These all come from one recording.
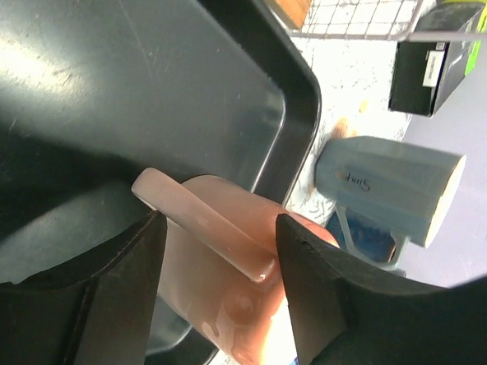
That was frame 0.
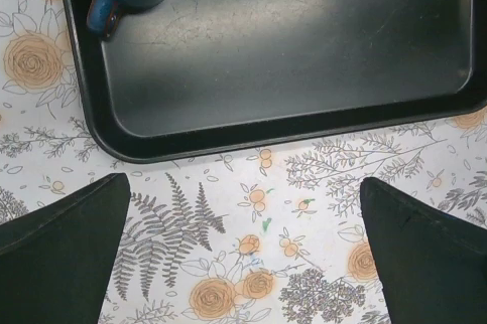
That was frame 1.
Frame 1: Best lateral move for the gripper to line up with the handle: left.
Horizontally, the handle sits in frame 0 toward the left.
